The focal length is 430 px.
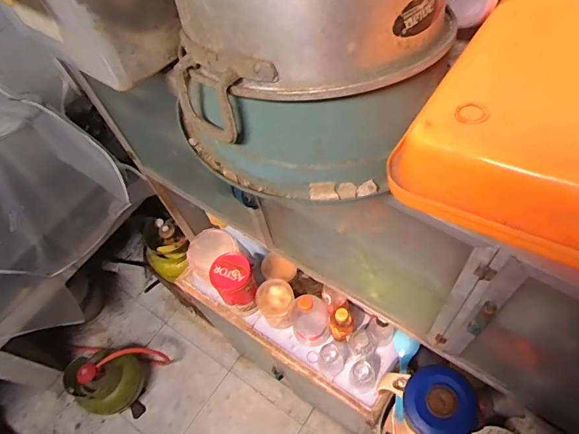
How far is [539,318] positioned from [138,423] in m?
1.97

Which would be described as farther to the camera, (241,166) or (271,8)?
(241,166)

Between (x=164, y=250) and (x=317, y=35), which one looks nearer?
(x=317, y=35)

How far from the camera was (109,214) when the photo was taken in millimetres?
1718

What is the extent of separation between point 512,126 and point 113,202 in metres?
1.64

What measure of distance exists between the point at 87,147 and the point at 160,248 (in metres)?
0.41

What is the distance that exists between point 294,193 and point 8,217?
4.508 ft

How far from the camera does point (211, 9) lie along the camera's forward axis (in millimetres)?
324

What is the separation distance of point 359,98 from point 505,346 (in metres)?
0.38

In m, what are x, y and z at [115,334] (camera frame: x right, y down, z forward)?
(-0.860, 0.584, 2.202)

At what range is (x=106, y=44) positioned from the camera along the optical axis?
44.2 cm

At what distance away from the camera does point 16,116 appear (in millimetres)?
1460

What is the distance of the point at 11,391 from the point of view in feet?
6.70

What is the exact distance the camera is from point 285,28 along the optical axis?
1.002 ft

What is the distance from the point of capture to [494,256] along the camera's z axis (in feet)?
1.26

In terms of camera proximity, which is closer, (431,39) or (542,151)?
(542,151)

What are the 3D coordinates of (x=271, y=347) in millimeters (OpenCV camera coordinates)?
(-44, 337, 1112)

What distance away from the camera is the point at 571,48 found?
1.024 ft

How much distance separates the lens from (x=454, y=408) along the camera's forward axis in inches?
30.96

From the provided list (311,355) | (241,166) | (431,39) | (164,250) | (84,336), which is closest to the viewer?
(431,39)

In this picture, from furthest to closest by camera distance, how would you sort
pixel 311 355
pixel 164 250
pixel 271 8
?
pixel 164 250, pixel 311 355, pixel 271 8

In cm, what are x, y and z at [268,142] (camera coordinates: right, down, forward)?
(-1.8, -6.5, 37.7)

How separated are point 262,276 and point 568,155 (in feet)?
3.22
